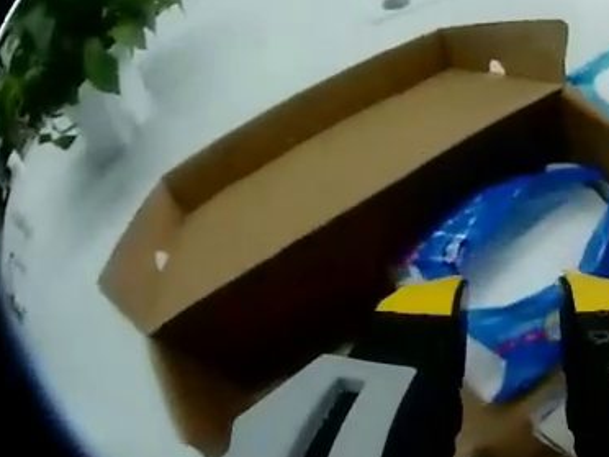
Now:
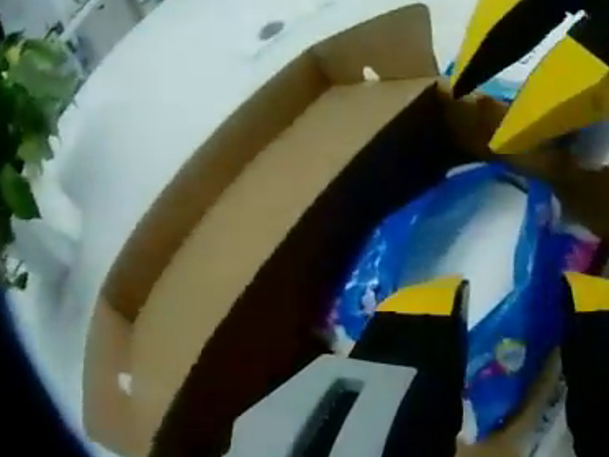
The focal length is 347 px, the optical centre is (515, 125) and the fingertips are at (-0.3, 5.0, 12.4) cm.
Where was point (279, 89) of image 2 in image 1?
[400, 58]
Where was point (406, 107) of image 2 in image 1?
[533, 102]
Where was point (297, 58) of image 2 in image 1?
[424, 35]
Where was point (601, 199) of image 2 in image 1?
out of view
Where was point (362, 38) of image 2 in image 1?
[497, 35]
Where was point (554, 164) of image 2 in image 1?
out of view
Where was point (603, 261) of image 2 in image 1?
out of view
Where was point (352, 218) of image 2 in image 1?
[459, 180]
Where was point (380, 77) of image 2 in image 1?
[506, 72]
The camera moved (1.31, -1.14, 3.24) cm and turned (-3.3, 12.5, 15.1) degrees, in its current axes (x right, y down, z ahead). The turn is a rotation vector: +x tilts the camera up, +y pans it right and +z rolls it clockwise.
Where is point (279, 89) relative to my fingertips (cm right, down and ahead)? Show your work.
Same point in image 1: (400, 58)
Lens distortion: too large to triangulate
Depth by eye ≈ 22.2 cm
Right of the camera ≈ -18.2 cm
Down from the camera ≈ -2.8 cm
From the fingertips = (right, down, depth) − fingertips = (-18.2, -2.8, 22.2) − (-0.3, 5.0, 12.4) = (-17.9, -7.8, 9.8) cm
Would closing now pinch that exact spot? no
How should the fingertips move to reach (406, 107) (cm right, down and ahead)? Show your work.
Same point in image 1: (533, 102)
Lens distortion: too large to triangulate
Depth by eye ≈ 15.0 cm
Right of the camera = (x − centre x) × depth ÷ focal length = (406 − 515) × 15.0 ÷ 347 = -4.7 cm
Down from the camera = (y − centre y) × depth ÷ focal length = (107 − 125) × 15.0 ÷ 347 = -0.8 cm
From the fingertips = (right, down, depth) − fingertips = (-4.7, -0.8, 15.0) − (-0.3, 5.0, 12.4) = (-4.4, -5.8, 2.6) cm
Would closing now pinch that exact spot? no
